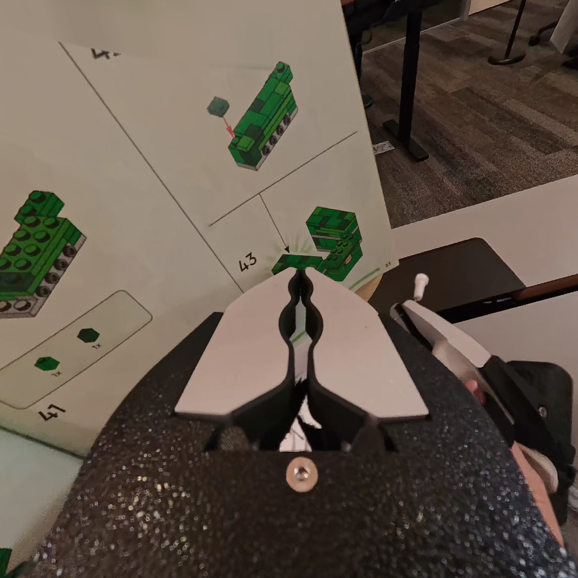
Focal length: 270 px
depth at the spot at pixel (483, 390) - 6.1 in.
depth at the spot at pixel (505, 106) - 68.0 in.
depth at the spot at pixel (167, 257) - 4.1 in.
